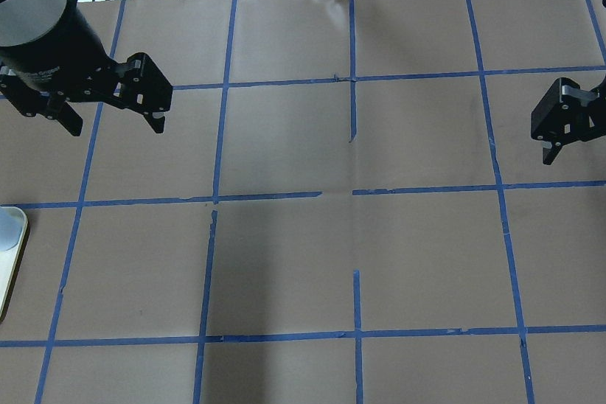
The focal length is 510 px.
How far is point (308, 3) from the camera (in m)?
1.07
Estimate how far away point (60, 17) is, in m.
0.40
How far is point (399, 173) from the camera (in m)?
0.90
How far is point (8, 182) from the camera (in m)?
0.93
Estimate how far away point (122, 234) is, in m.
0.88
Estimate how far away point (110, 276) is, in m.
0.84
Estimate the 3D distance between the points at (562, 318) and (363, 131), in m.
0.45
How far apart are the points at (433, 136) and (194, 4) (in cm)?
58.8
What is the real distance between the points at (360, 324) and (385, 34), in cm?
57.7
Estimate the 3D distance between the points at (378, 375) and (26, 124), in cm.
80.7
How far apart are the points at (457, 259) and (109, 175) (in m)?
0.63
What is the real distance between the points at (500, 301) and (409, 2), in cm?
62.2
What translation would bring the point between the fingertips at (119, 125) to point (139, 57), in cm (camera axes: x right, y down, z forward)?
5.8, -4.9, -9.1
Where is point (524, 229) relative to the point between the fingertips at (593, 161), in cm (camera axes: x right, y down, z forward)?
4.5, 8.6, 32.4
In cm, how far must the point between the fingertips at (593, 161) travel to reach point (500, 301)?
34.4
